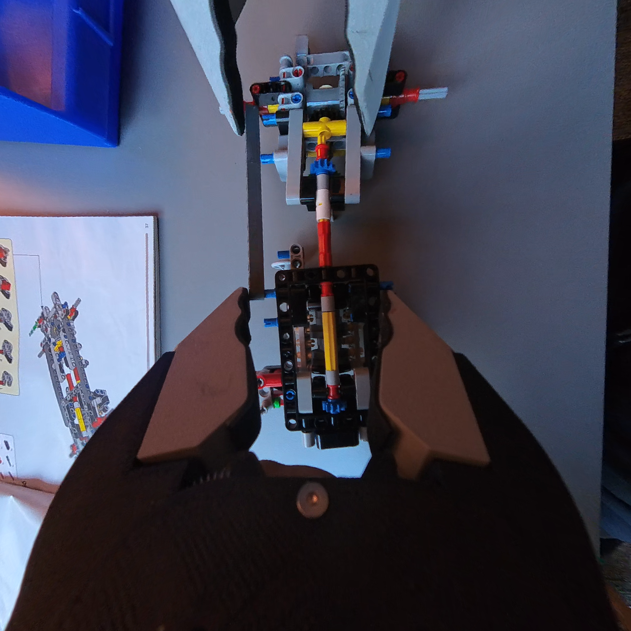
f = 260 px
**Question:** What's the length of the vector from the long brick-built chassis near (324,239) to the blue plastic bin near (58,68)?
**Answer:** 7.7 in

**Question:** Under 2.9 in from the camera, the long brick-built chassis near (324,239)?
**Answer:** no

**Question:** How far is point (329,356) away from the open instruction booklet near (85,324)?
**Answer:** 9.0 in

